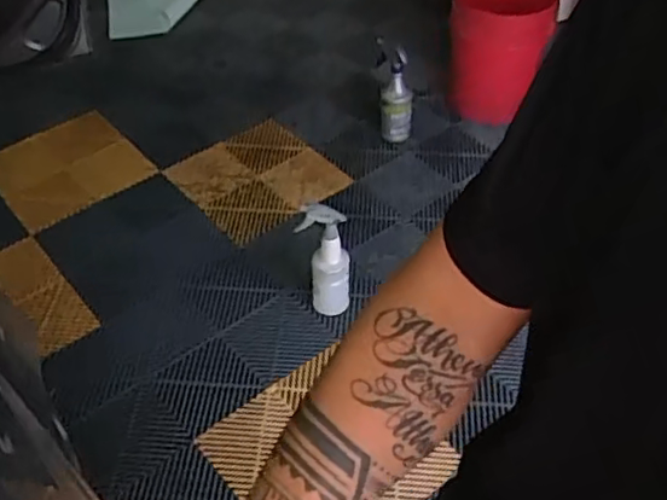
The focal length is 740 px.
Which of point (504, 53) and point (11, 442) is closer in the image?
point (11, 442)

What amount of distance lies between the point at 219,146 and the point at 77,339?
0.817 m

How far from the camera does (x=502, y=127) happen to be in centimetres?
237.8

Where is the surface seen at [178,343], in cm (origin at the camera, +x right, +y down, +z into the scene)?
(-37.7, 22.7, 178.1)

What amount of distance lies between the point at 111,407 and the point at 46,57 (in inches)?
36.68

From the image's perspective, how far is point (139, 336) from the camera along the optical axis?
181.1 cm

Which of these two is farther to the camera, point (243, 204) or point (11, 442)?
point (243, 204)

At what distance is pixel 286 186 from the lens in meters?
2.171

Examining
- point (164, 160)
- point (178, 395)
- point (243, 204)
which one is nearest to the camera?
point (178, 395)

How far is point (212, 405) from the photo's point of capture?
165.9 cm

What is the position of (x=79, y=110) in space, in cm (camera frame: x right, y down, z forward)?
(-85.9, -47.1, 247.6)

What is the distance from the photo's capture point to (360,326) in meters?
0.403

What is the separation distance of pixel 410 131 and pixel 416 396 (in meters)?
1.969

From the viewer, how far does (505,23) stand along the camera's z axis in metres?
2.106

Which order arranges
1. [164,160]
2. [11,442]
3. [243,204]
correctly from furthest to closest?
1. [164,160]
2. [243,204]
3. [11,442]

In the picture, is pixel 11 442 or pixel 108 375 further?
pixel 108 375

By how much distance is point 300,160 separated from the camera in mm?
2239

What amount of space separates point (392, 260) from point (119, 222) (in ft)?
2.615

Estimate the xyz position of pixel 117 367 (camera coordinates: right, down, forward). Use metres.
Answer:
(-0.507, 0.277, 1.726)

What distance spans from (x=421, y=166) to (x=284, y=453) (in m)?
1.894

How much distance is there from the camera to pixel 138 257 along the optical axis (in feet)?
6.654

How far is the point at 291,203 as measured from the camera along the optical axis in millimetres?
2135

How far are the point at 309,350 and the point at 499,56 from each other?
3.575ft
